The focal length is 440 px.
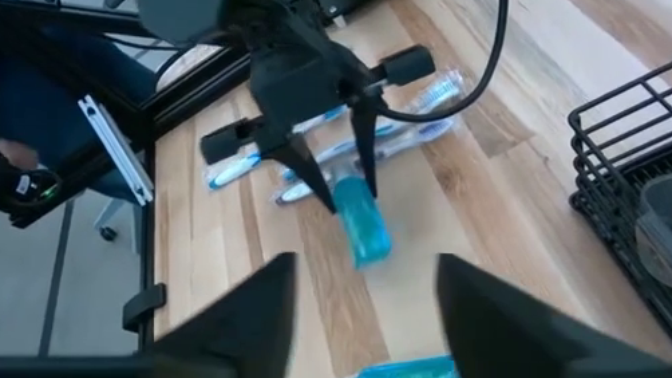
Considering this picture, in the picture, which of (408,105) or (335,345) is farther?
(408,105)

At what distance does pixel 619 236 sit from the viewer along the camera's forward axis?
0.256 m

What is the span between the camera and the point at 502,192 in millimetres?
336

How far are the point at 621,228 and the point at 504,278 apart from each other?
84 mm

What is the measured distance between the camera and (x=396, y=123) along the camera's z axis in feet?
1.331

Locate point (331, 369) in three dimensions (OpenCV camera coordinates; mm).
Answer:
(-4, 138, 330)

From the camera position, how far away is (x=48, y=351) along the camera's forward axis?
1.768 m

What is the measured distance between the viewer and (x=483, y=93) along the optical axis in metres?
0.389

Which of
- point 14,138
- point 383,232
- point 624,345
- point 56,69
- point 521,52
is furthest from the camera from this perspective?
point 14,138

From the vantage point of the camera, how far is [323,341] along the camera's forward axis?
1.128 ft

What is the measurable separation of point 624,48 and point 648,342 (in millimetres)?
226

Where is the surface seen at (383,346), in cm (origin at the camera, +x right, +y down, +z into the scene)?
(3.5, 11.6, 31.9)

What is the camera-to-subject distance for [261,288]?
8.2 cm

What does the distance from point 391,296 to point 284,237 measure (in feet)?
0.416

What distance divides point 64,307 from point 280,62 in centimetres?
205.2

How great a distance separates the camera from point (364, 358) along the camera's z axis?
1.055 feet

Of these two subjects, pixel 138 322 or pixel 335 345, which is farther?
pixel 138 322

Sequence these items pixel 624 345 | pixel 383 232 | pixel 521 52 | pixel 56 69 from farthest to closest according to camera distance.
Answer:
1. pixel 56 69
2. pixel 521 52
3. pixel 383 232
4. pixel 624 345

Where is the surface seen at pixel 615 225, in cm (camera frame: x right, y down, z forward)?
(16.2, 2.1, 25.5)

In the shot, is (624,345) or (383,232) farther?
(383,232)

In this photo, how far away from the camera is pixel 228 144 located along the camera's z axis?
12.57 inches

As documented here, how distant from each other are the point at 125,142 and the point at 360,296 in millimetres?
385

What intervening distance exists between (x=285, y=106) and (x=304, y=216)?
14.8 centimetres
